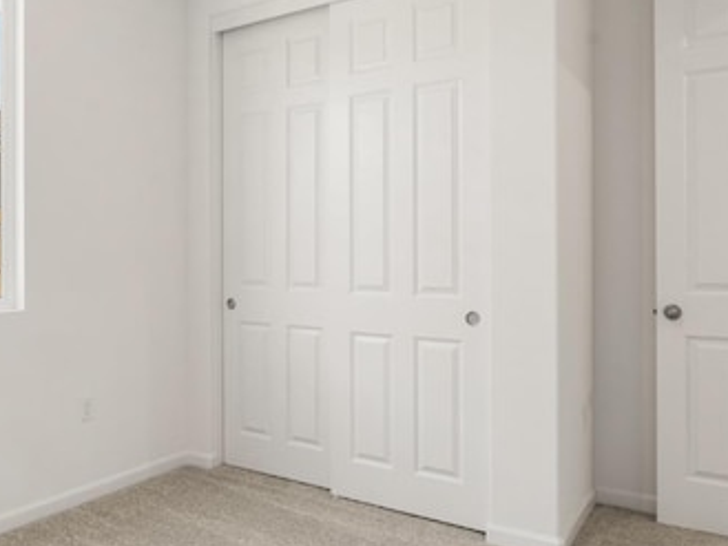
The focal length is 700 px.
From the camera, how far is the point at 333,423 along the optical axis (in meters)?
3.38

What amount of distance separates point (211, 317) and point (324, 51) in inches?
58.4

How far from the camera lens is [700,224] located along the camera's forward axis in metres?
3.11

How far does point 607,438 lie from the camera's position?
3.37 metres

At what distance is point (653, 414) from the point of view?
3.29m

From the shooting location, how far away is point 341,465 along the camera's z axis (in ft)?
10.9

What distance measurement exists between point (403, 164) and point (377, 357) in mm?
882

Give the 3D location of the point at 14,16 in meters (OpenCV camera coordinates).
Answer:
(-1.50, -1.10, 2.86)

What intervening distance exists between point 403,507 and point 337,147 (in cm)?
168

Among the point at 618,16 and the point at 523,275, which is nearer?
the point at 523,275

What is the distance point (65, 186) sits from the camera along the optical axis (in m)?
3.03

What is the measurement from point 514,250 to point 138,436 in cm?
204

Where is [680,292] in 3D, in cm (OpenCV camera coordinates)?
(131, 9, 315)

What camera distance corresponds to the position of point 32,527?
111 inches

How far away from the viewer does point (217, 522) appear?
9.62ft

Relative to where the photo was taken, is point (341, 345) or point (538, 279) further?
point (341, 345)

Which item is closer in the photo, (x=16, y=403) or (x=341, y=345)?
(x=16, y=403)

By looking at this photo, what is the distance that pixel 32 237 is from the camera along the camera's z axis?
287 centimetres

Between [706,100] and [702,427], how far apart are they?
1.35 metres

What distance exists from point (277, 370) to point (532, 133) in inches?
66.9

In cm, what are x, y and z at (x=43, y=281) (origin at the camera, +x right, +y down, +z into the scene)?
(-141, 4, 293)
